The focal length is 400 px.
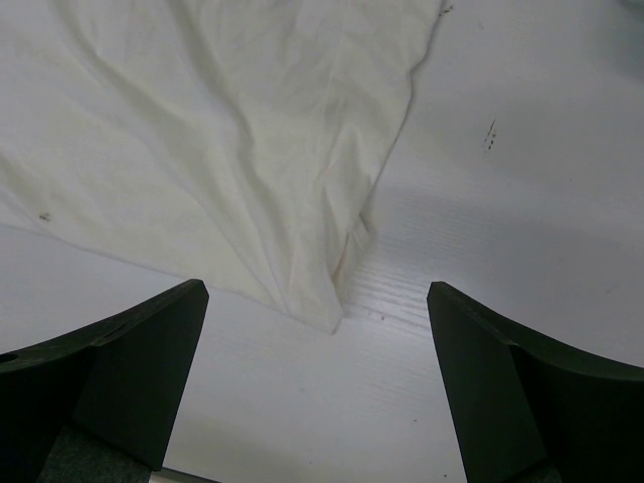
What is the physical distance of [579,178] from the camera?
0.240 meters

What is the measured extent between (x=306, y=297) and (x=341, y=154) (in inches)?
3.68

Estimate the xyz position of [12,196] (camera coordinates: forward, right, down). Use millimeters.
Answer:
(271, -221, -29)

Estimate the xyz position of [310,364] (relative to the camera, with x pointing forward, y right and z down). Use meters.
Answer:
(0.298, -0.016, 0.095)

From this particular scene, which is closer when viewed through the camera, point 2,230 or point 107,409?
point 107,409

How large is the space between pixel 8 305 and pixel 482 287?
0.355m

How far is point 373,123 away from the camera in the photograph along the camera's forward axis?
0.780 ft

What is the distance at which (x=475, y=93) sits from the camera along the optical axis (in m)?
0.231

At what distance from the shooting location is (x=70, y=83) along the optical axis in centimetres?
24.4

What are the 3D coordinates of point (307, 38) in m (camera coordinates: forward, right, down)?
(0.227, -0.014, -0.116)

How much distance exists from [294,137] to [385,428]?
0.232 metres

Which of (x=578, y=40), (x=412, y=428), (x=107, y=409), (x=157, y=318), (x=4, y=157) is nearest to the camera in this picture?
(x=107, y=409)

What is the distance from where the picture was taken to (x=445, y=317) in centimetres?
12.9

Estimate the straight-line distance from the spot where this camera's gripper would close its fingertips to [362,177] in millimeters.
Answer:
118

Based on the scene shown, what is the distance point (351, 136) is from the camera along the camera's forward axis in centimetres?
24.2

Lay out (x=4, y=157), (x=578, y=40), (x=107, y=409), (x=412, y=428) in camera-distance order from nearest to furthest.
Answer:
1. (x=107, y=409)
2. (x=578, y=40)
3. (x=4, y=157)
4. (x=412, y=428)

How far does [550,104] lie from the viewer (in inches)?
9.02

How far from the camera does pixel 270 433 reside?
0.322 metres

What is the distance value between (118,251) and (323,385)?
180mm

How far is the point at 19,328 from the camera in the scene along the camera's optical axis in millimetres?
309

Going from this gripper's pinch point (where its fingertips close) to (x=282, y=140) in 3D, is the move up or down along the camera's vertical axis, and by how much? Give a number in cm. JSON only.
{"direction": "up", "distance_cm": 8.0}

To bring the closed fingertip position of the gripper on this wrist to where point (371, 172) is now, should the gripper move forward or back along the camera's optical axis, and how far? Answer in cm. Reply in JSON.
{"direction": "forward", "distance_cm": 9.8}

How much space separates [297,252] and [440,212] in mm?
96

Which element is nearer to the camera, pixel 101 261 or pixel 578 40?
pixel 578 40

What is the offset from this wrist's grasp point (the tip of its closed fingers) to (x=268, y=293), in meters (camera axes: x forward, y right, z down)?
(0.126, -0.038, 0.019)

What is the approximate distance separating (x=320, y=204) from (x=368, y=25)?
4.25 inches

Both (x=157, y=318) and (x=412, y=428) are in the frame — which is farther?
(x=412, y=428)
